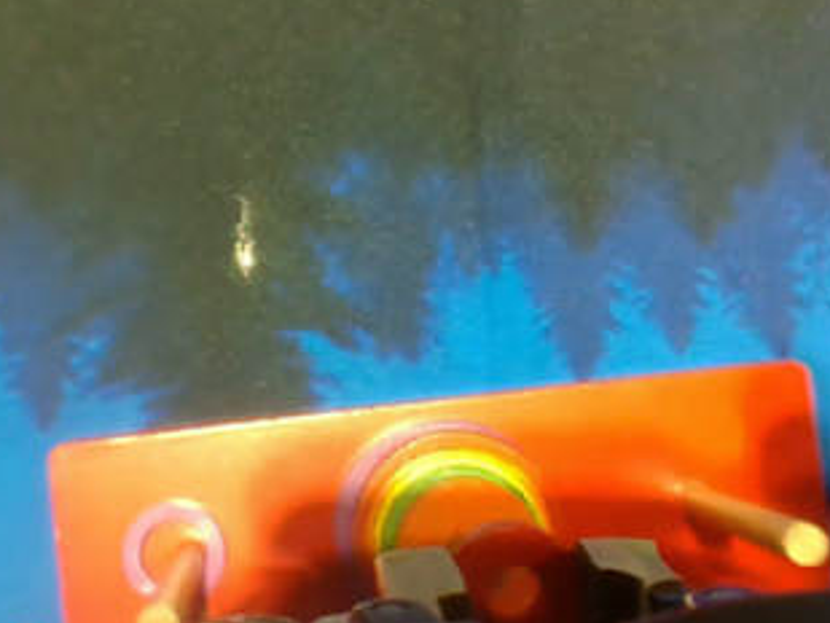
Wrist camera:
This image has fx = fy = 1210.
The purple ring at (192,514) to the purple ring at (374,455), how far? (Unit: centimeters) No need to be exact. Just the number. 4
